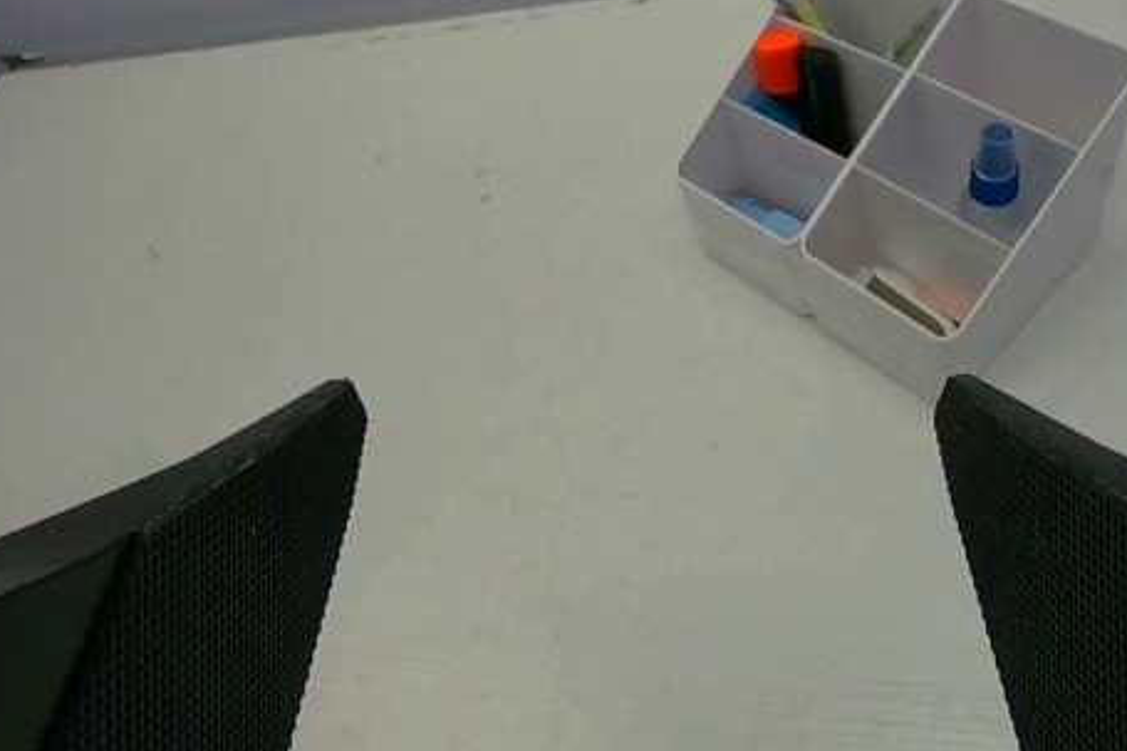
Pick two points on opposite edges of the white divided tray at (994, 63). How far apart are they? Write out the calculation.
Actual span ≈ 18.7 cm
Opposite edges: (814, 318), (1009, 4)
Span in the image = √((1009 - 814)² + (318 - 4)²) = 370 px
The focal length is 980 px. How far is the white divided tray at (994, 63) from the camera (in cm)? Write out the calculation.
Depth = focal length × actual span / span in the image = 980 × 18.7 / 370 = 49.5 cm
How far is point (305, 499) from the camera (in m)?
0.124
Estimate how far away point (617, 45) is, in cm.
74.5
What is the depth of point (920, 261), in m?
0.503
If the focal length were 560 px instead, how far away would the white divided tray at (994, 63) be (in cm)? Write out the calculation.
Depth = focal length × actual span / span in the image = 560 × 18.7 / 370 = 28.3 cm
